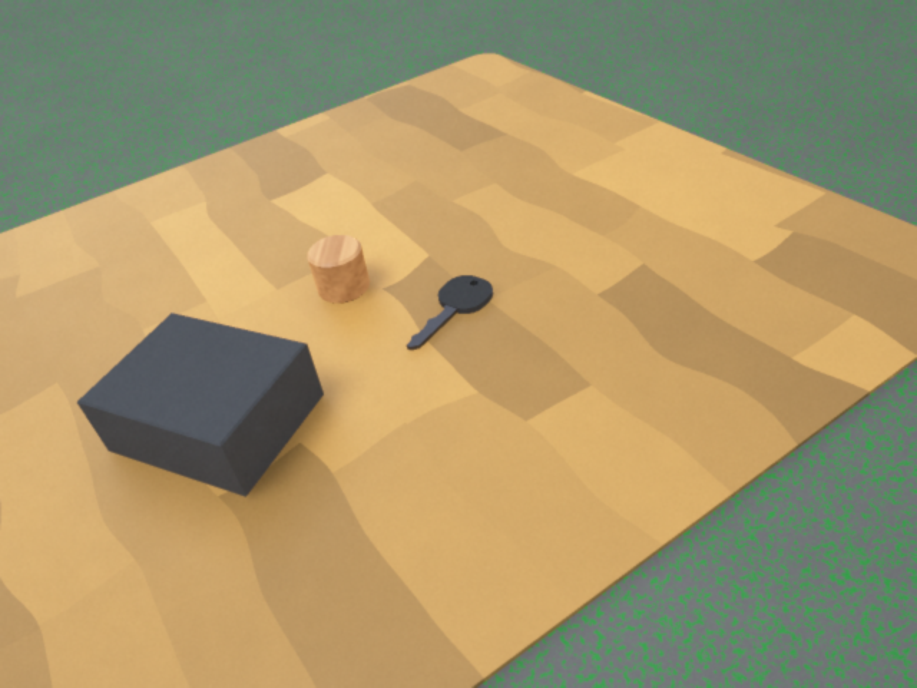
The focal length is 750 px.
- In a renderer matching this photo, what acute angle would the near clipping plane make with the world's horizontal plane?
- 49°
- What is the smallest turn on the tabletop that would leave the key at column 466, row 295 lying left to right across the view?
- 54°
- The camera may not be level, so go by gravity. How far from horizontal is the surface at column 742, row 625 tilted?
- 0°
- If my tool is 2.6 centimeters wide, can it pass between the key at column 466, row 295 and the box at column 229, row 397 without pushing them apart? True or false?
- true
